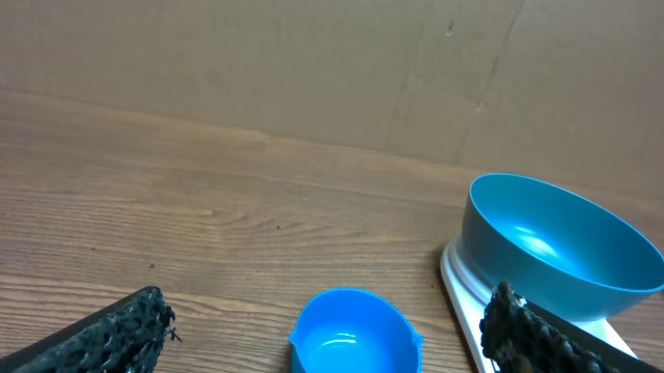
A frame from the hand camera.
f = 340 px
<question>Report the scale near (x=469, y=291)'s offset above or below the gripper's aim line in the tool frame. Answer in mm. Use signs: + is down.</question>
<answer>+156</answer>
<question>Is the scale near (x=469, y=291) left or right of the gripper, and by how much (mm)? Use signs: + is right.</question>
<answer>+129</answer>
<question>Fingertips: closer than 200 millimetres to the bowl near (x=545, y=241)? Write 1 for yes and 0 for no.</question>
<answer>0</answer>
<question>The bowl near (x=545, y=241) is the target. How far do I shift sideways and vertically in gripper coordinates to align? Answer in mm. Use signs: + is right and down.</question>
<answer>+237, +147</answer>
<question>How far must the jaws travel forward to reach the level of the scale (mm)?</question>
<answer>170</answer>
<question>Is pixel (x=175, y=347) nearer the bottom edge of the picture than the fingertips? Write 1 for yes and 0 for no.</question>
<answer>1</answer>
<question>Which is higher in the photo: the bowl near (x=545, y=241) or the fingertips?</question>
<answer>the bowl near (x=545, y=241)</answer>
